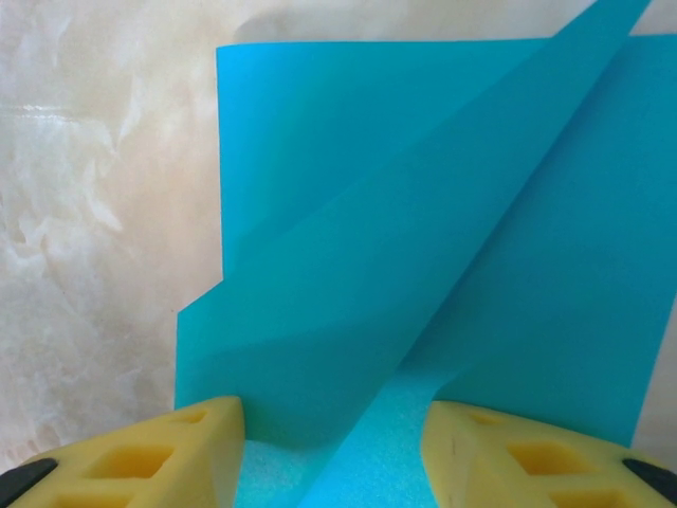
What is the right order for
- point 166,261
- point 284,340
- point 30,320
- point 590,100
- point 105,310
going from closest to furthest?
point 590,100 → point 284,340 → point 166,261 → point 105,310 → point 30,320

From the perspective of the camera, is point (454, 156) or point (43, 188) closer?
point (454, 156)

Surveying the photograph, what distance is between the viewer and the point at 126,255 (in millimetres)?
137

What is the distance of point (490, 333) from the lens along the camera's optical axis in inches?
3.07

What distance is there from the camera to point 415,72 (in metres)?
0.077

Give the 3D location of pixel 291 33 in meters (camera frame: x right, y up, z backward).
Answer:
(-0.010, 0.049, -0.090)

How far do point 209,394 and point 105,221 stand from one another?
0.079 m

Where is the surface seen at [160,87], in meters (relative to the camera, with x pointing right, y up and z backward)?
(-0.049, 0.047, -0.113)

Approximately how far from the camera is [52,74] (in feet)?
0.447

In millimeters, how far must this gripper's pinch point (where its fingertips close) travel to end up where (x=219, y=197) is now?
63

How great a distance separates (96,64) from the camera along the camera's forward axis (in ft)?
0.407

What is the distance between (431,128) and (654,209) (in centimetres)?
3.8

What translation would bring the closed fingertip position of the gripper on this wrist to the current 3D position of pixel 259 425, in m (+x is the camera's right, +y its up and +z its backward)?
(-0.019, -0.003, -0.001)

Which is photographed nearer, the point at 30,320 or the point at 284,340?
the point at 284,340

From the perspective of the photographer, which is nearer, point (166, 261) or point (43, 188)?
point (166, 261)

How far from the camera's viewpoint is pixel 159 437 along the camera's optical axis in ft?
0.232

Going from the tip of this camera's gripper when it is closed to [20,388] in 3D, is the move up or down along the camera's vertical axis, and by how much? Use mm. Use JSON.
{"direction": "down", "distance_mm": 30}

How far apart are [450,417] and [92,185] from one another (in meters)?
0.131

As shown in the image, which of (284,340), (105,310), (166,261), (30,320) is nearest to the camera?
(284,340)

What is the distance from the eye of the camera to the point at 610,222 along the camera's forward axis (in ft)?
0.219

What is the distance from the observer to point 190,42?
4.10 inches

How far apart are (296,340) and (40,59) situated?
13.3 cm

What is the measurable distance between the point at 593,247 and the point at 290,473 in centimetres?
8.3

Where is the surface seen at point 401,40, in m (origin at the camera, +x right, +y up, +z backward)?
(0.012, 0.041, -0.079)

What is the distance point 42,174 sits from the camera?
0.152 meters

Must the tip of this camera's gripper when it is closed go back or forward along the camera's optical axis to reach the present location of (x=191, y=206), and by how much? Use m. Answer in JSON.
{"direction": "forward", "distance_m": 0.023}

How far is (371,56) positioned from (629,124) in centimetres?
4.6
